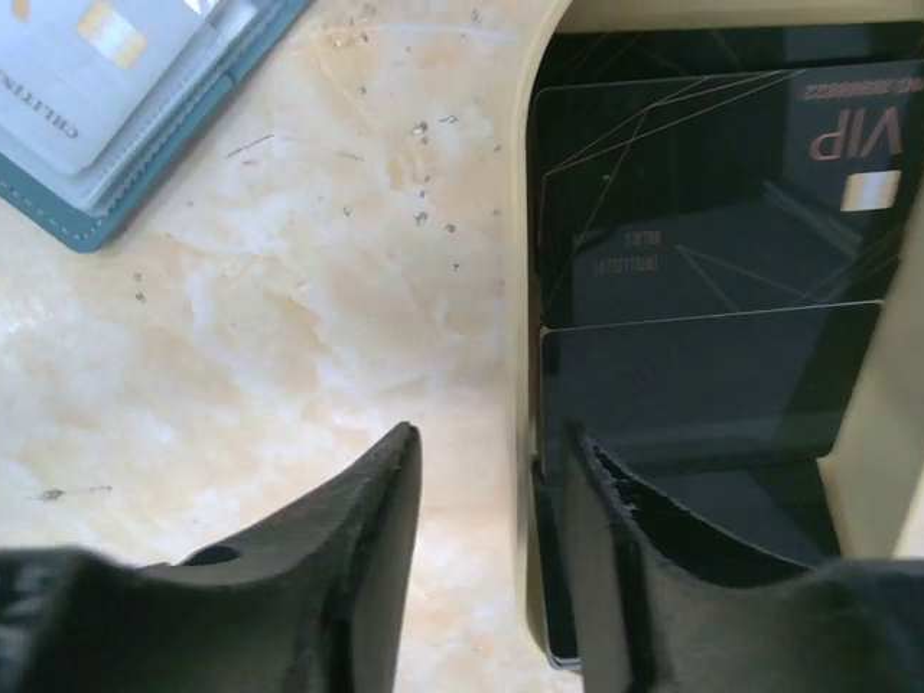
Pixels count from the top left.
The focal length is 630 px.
- remaining fingertip advance to the blue case at (83, 231): 3.4 cm
- the white credit card at (57, 64) approach depth from the gripper tips: 4.4 cm
- the blue case at (83, 231) offset from gripper (L/R): 9.4 cm left
- sideways alignment to the white credit card at (57, 64): 8.6 cm left
